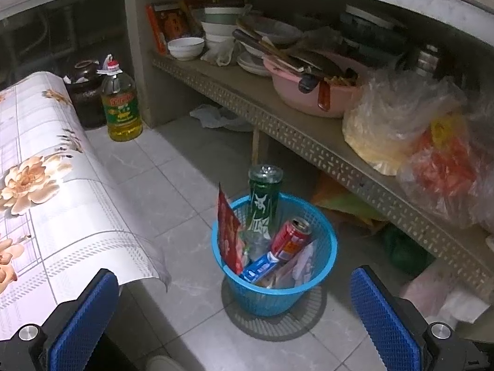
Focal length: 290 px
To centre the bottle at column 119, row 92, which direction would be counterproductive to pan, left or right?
Right
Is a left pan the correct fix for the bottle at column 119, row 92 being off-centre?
Yes
